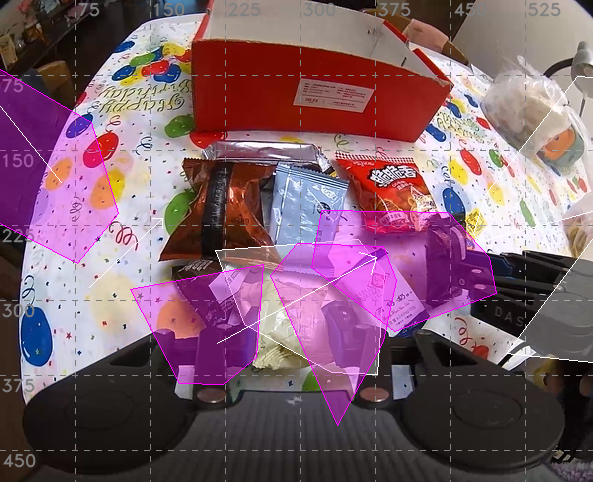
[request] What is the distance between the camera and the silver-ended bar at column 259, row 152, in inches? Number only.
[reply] 9.7
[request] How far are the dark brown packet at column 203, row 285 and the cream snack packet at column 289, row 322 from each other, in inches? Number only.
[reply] 2.6
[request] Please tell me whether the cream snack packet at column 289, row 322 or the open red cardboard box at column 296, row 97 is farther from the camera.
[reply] open red cardboard box
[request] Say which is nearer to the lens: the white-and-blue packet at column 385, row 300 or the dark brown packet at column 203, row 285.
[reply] dark brown packet
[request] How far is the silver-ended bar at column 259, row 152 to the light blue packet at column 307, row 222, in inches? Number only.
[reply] 3.4
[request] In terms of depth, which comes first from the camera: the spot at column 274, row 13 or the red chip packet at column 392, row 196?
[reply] red chip packet at column 392, row 196
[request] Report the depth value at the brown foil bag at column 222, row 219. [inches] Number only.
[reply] 7.1
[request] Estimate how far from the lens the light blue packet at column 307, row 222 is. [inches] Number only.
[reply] 8.5
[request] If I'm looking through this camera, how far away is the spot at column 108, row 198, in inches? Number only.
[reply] 8.5
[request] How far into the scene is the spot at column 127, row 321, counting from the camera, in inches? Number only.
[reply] 7.0
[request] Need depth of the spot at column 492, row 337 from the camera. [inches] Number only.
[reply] 9.1
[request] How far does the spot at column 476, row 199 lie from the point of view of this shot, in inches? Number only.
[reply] 12.6
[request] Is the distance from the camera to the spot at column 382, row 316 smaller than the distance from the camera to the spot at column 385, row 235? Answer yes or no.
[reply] Yes.
